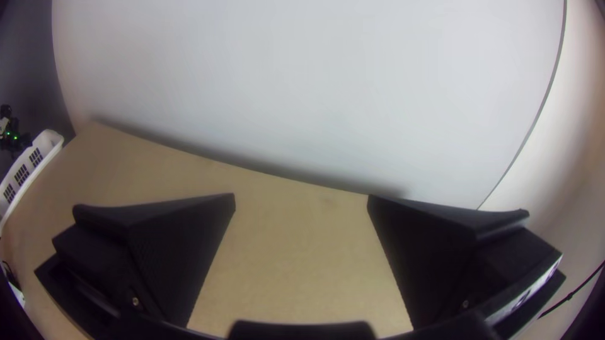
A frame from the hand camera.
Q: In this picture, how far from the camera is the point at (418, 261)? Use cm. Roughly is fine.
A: About 6 centimetres.
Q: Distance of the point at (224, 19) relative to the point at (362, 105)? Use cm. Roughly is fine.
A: Close to 36 centimetres.
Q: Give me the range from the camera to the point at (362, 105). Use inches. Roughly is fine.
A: The camera is 18 inches from the point at (362, 105).
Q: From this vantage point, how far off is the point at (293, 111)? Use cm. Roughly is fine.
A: 50 centimetres from the camera.
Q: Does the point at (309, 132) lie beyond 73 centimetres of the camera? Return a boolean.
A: false
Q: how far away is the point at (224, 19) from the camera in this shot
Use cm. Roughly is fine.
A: 39 centimetres.
